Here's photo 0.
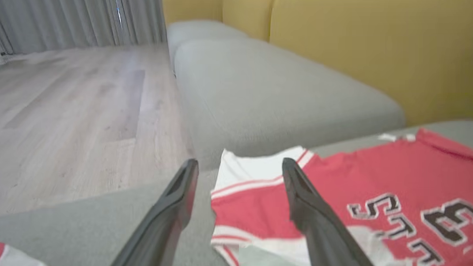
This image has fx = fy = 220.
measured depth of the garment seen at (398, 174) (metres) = 0.281
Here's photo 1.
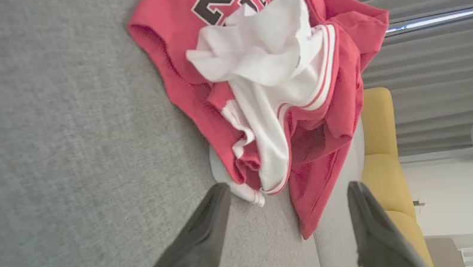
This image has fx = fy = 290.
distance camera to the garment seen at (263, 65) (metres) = 0.152
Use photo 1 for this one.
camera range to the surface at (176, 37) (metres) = 0.175
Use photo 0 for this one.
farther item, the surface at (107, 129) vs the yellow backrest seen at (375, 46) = surface at (107, 129)
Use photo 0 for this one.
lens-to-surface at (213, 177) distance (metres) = 0.297
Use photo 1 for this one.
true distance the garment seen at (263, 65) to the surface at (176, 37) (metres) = 0.054
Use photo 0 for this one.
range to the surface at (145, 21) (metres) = 2.957
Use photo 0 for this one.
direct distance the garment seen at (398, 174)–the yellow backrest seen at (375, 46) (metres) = 0.607
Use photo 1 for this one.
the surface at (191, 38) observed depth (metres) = 0.183
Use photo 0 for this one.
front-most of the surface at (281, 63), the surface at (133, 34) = surface at (281, 63)
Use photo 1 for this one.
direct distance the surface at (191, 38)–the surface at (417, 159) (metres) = 3.576
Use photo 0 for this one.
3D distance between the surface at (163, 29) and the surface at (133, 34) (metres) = 0.390
